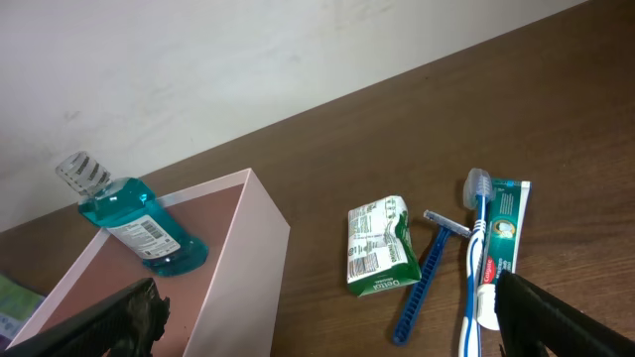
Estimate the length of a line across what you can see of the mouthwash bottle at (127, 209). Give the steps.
Physical size ≈ 17.5 cm
Edge pixels: (65, 160), (198, 267)
Apparent size = sqrt((198 - 65)^2 + (267 - 160)^2) = 171 px
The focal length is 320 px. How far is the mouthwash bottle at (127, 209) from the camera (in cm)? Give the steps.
Distance from the camera = focal length * physical size / apparent size = 320 * 17.5 / 171 = 32.7 cm
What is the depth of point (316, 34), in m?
0.550
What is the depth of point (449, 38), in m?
0.552
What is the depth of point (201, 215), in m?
0.367
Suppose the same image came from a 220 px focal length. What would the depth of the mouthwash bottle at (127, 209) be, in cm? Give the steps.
Distance from the camera = focal length * physical size / apparent size = 220 * 17.5 / 171 = 22.5 cm
